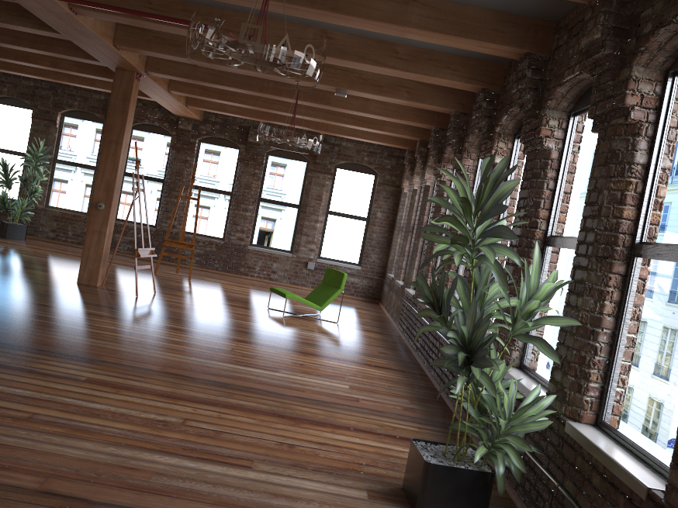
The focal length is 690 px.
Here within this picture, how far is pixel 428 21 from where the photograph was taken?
530cm

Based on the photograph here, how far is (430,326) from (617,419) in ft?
3.63

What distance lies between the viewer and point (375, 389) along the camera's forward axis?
6741 mm

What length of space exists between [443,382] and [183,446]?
11.7ft

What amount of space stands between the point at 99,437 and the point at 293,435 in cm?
135

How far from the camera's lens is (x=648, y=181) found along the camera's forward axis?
3774mm

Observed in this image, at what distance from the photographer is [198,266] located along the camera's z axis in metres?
14.6

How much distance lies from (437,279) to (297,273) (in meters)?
6.43

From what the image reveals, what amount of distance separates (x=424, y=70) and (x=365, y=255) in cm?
815

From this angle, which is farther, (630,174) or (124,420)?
(124,420)

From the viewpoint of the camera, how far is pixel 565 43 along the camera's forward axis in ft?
16.4

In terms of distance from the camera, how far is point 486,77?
6793 mm

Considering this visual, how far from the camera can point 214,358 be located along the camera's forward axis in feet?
22.2

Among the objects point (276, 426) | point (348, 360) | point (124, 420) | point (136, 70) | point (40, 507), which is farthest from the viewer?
point (136, 70)

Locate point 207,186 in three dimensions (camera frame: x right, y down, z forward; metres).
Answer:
(-2.82, -1.45, 14.66)

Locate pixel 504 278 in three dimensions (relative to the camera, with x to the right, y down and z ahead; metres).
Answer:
(0.89, 0.13, 3.72)

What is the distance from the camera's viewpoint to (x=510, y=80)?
650 cm

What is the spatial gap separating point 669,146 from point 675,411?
141cm

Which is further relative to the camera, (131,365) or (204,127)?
(204,127)

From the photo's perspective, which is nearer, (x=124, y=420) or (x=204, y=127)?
(x=124, y=420)

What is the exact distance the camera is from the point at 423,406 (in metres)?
6.43

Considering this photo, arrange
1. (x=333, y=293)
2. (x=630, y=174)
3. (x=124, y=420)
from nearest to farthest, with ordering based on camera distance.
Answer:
1. (x=630, y=174)
2. (x=124, y=420)
3. (x=333, y=293)

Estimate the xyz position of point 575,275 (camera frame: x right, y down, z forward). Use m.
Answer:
(1.42, 0.13, 4.14)
